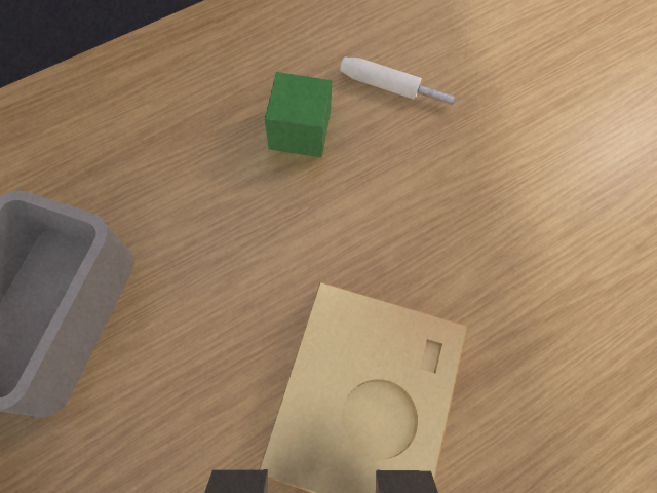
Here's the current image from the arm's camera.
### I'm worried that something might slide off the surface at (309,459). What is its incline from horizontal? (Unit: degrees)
0

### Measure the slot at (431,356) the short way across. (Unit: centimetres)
0.6

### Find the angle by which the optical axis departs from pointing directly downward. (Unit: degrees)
21

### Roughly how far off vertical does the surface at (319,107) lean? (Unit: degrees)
89

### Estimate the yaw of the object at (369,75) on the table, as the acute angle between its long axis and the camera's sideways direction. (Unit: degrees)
21

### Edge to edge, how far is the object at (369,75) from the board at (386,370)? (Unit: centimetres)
10.3

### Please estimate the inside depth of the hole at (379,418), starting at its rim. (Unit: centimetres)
0.6

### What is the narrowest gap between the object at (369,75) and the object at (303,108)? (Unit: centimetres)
2.0

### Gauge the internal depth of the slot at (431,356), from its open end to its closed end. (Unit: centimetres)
0.4

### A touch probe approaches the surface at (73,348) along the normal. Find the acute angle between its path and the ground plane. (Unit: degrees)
0

